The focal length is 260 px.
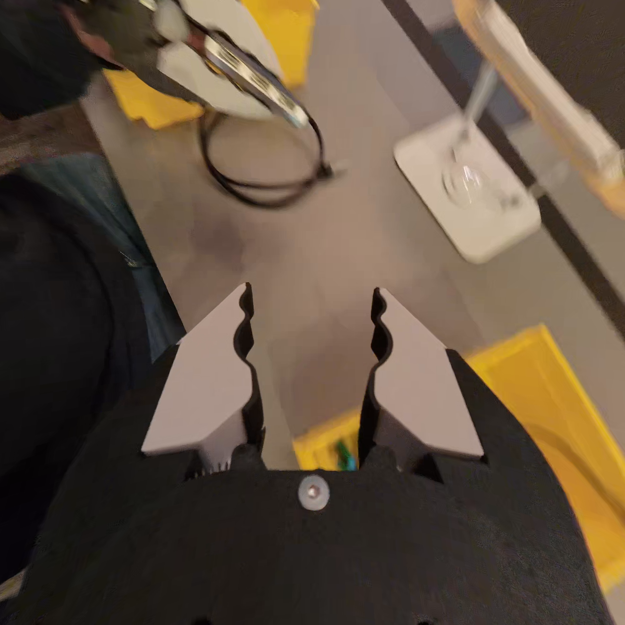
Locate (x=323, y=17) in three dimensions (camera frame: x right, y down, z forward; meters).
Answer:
(0.021, -0.549, 0.488)

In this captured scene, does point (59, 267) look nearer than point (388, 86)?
Yes

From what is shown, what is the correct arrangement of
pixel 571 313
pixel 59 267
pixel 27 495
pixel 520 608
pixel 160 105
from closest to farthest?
pixel 520 608 < pixel 27 495 < pixel 59 267 < pixel 160 105 < pixel 571 313

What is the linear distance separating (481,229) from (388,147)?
0.203m

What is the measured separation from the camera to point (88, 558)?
44mm

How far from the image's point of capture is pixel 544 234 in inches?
16.91

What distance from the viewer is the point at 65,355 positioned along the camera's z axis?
0.874 feet

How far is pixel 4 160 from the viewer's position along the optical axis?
3.606 feet

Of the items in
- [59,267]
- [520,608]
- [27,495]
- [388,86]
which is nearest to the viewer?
[520,608]

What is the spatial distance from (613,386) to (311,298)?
46.2cm

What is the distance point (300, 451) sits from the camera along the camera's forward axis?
0.268m

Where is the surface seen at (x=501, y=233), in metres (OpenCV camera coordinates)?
(0.303, -0.127, 0.419)

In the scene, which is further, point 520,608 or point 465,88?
point 465,88

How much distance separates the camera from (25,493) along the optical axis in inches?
9.75

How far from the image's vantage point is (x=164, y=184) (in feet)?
1.285

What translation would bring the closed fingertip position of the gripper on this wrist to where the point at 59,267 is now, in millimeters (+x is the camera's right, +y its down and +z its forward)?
(-281, -35, 138)

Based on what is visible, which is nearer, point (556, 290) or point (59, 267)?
point (59, 267)

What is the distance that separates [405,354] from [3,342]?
0.314 meters

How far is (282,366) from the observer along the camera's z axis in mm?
351

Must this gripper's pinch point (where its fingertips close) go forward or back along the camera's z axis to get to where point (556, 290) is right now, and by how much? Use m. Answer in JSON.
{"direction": "forward", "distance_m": 0.257}

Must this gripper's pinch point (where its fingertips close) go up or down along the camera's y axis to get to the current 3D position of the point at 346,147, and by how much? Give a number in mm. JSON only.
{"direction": "up", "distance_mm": 257}

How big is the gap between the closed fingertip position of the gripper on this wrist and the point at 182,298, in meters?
0.272

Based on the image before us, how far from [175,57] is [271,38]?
9.50 inches

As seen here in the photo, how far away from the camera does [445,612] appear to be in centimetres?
3.7

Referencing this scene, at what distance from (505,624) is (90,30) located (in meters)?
0.347

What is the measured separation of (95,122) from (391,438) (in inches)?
23.02

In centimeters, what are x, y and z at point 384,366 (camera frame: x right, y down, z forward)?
(2.3, 1.7, 8.3)
